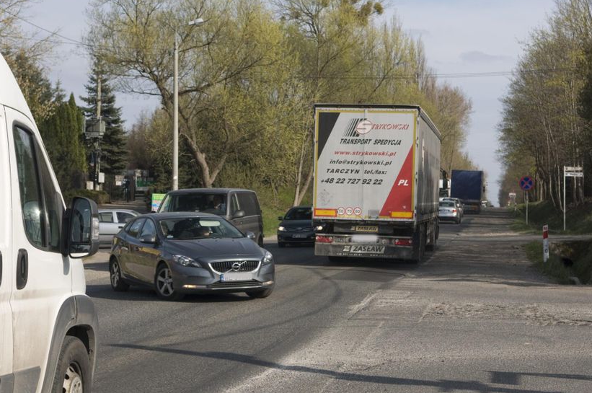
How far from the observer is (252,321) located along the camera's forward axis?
12691 mm

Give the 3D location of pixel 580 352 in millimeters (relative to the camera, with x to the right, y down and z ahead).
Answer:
(3091, 1698, 10096)

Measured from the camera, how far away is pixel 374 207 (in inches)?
899

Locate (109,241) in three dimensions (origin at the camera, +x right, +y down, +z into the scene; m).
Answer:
(-6.28, 1.53, 31.54)

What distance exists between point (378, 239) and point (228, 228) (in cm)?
712

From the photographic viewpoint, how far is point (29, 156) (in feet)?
17.9

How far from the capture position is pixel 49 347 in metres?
5.44

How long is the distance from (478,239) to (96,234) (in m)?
34.4

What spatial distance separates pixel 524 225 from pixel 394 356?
46.0 metres

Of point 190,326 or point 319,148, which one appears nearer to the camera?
point 190,326

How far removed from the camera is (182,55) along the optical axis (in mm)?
43290

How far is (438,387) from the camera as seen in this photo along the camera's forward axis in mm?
8155

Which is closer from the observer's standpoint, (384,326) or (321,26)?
(384,326)

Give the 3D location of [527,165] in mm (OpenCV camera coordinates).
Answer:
(18887, -2530, 76094)

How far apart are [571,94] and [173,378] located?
42.3 metres

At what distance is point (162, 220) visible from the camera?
16.3m

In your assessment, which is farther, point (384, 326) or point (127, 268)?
point (127, 268)

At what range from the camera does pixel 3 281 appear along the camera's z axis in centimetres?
486

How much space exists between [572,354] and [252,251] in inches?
256

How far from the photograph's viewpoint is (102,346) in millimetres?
10568

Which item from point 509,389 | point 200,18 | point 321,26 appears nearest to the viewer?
point 509,389

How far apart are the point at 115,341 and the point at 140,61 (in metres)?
32.8

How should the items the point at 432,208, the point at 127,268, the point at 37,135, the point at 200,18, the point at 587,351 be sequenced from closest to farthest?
the point at 37,135 → the point at 587,351 → the point at 127,268 → the point at 432,208 → the point at 200,18
